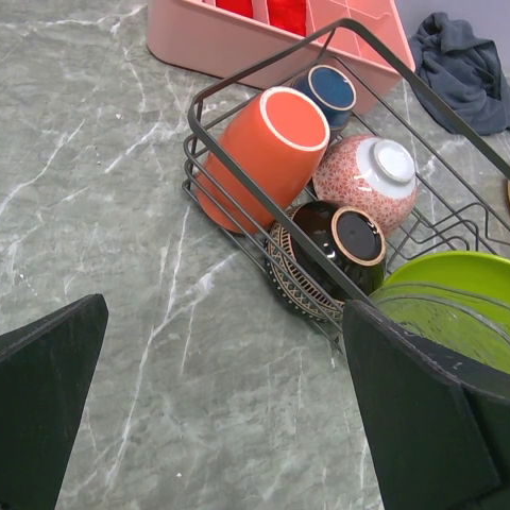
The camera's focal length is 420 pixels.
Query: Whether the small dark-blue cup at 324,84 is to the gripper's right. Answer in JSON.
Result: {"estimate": true}
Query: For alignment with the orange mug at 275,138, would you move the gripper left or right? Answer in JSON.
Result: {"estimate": "right"}
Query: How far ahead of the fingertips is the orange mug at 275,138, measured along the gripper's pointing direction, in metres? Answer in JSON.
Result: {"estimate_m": 0.160}
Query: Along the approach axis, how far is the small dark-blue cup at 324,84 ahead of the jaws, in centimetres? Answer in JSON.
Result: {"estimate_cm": 27.1}
